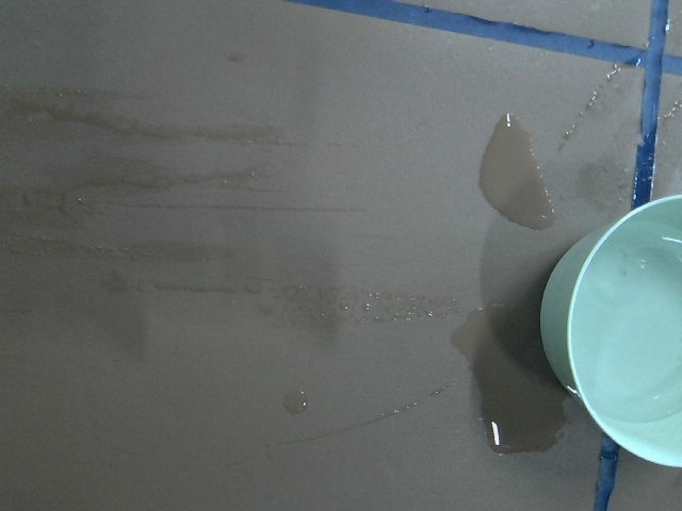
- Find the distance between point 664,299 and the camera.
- 26.0 cm from the camera.
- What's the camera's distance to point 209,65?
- The camera is 23.7 cm from point 209,65.
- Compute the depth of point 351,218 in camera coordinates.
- It's about 24.5 cm away.
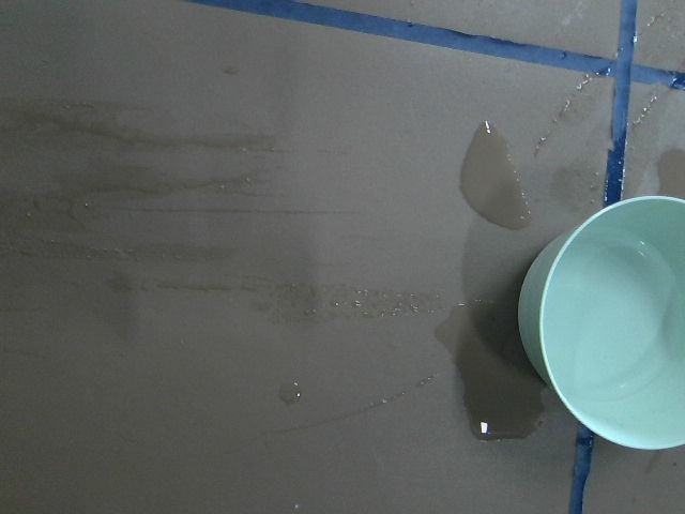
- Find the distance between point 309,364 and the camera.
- 26.2 cm from the camera.
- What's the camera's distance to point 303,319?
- The camera is 26.1 cm from point 303,319.
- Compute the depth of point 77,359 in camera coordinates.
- It's about 24.7 cm away.
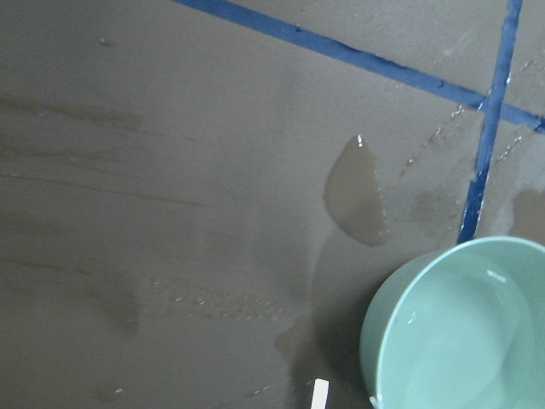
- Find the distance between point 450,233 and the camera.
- 22.9 cm from the camera.
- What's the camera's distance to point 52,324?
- The camera is 18.6 cm from point 52,324.
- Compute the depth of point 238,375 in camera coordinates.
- It's about 20.2 cm away.
